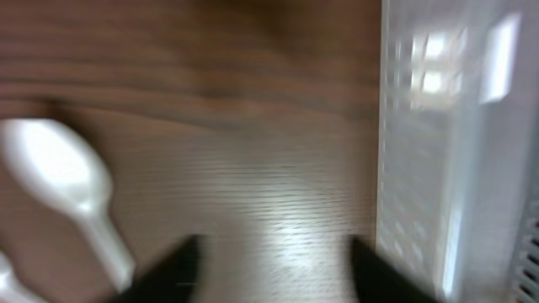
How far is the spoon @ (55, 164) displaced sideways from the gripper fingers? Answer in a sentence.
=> The left-right offset of the spoon @ (55, 164) with respect to the end effector is 0.133m to the left.
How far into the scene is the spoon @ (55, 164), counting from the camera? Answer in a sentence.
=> The spoon @ (55, 164) sits 0.167m from the camera.
